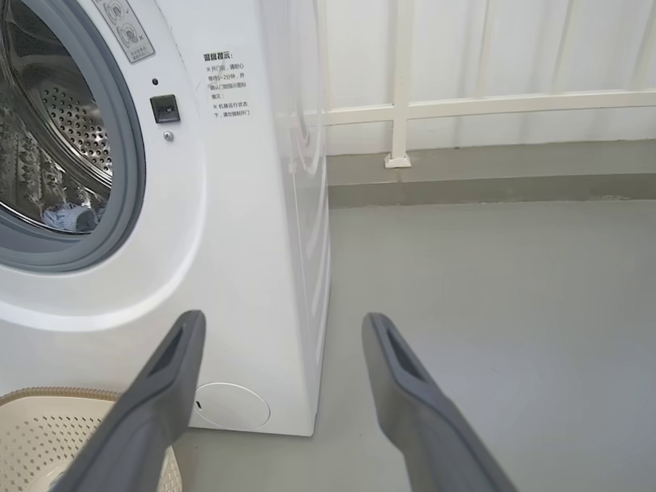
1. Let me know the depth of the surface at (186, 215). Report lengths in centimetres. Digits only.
37
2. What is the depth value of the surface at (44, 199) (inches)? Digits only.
20
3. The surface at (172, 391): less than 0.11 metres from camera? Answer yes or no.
yes
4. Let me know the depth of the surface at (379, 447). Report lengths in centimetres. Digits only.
54
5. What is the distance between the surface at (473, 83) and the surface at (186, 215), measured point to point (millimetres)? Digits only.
952
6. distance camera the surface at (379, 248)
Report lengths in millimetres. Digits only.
966
